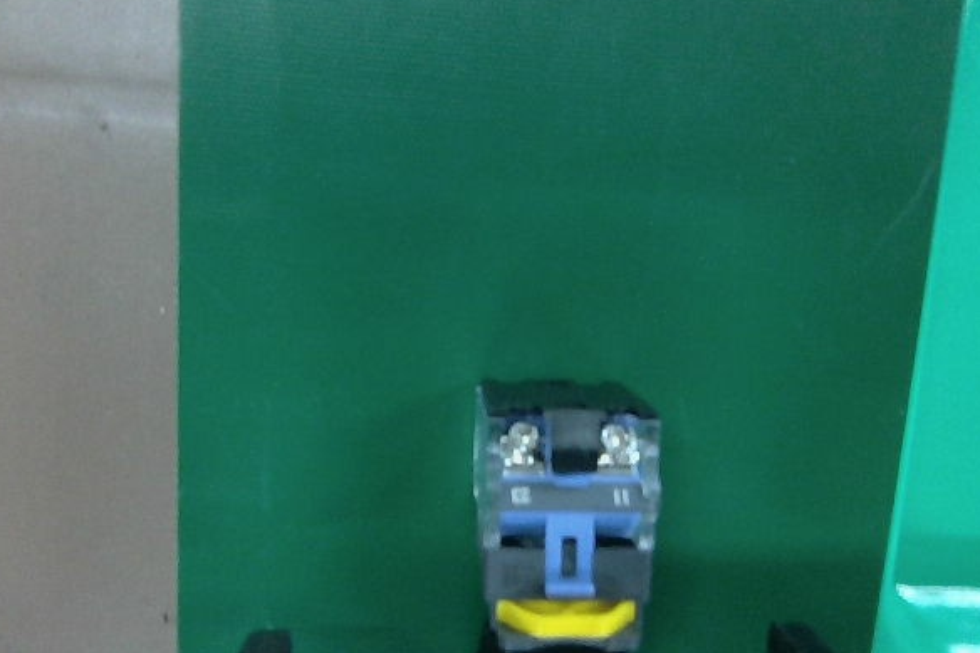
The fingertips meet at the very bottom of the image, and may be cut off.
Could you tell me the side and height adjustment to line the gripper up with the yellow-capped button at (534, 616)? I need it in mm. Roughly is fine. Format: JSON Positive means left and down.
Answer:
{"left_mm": -1, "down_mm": -12}
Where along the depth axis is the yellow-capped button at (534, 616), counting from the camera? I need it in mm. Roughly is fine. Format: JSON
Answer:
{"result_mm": 145}
